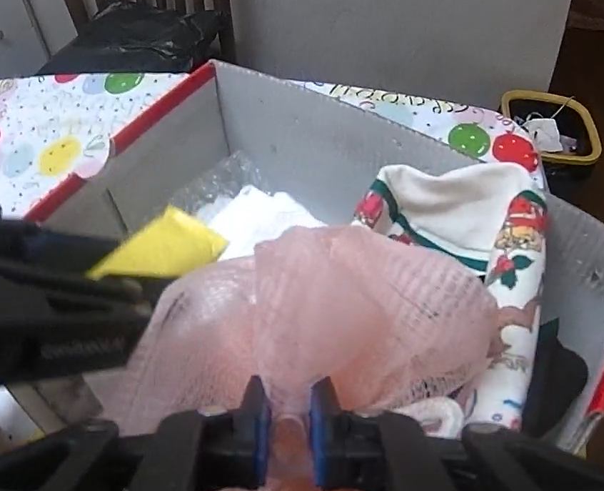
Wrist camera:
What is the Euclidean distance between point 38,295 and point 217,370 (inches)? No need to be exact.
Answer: 2
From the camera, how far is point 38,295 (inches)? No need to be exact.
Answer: 6
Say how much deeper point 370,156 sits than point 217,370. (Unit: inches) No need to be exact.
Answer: 6
